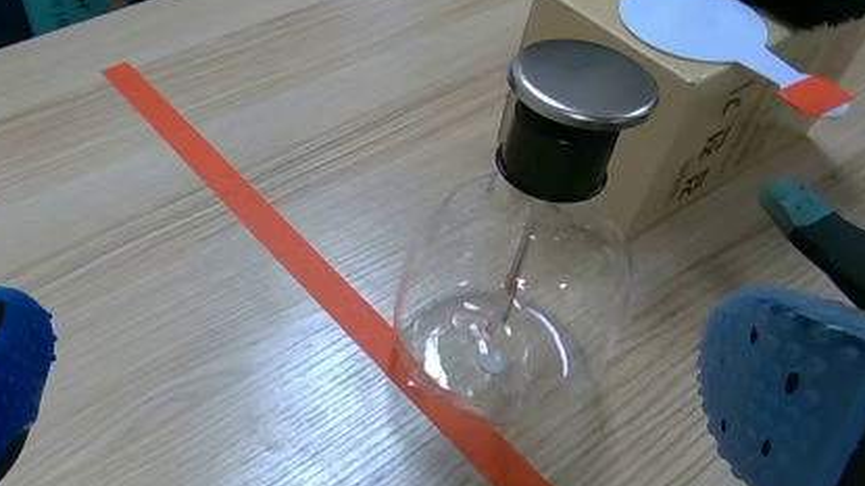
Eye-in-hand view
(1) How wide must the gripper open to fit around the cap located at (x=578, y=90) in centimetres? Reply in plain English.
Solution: Something like 4.1 cm.
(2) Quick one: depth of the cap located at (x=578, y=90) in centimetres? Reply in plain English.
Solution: Around 26.7 cm.
